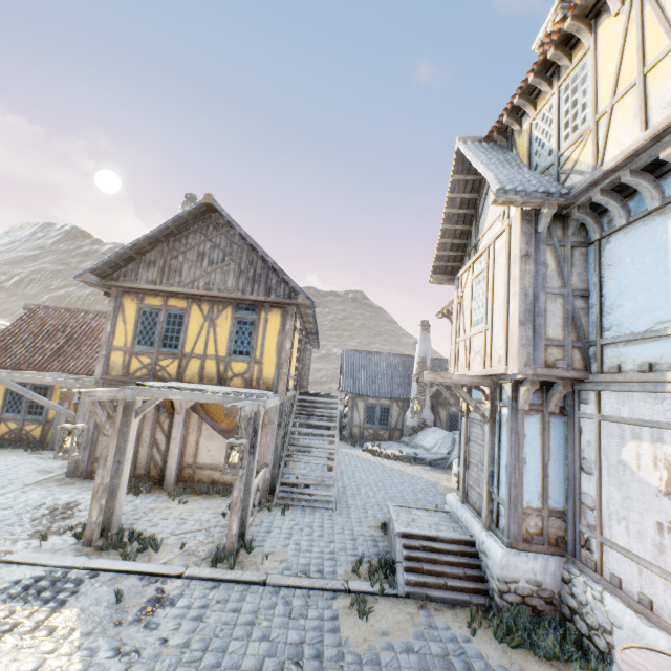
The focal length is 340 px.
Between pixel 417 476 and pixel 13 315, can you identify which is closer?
pixel 417 476

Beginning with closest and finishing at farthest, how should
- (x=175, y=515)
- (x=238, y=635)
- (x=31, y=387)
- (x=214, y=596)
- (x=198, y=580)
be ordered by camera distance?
(x=238, y=635)
(x=214, y=596)
(x=198, y=580)
(x=175, y=515)
(x=31, y=387)

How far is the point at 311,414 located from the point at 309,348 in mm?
3831

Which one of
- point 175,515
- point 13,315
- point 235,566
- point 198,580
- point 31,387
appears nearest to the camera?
point 198,580

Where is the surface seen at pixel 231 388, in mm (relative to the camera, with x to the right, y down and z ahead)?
(-2910, 1477, 9359)

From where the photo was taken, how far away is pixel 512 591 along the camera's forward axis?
5539 mm

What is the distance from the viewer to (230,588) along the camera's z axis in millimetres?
5590

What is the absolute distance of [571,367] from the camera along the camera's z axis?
18.5 ft

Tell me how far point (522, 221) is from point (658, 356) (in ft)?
9.88

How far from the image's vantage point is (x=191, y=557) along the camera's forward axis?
6414 mm

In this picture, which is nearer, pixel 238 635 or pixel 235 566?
pixel 238 635

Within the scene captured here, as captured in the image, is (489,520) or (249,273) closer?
(489,520)

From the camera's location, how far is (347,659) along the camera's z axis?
4.37 meters

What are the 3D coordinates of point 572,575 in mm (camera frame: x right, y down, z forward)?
(3774, 3807, 5332)

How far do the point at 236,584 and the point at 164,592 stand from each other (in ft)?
3.66

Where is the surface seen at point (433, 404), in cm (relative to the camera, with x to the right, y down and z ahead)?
(618, 433, 2114)

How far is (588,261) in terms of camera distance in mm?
5898

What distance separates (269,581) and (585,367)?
21.3ft

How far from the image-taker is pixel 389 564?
21.6ft

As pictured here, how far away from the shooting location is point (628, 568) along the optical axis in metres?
4.61

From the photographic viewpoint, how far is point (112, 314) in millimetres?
10750

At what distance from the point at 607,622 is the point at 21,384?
18.5 meters

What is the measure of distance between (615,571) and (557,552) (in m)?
1.02
